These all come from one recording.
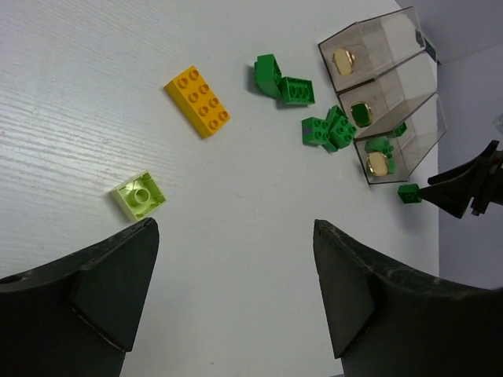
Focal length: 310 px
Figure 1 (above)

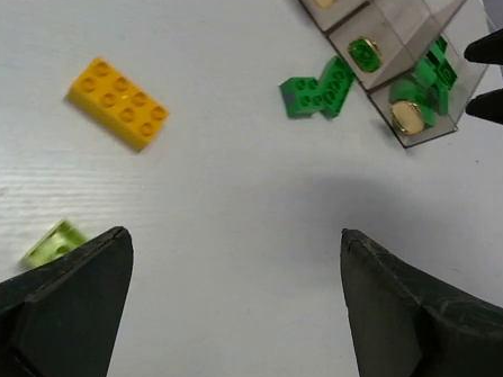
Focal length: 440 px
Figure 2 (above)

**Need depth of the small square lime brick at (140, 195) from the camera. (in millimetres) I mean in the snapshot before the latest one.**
264 millimeters

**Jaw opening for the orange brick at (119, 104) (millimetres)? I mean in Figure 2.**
36 millimeters

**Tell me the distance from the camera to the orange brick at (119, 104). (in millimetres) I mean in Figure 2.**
305 millimeters

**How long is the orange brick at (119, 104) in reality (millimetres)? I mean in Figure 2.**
63 millimeters

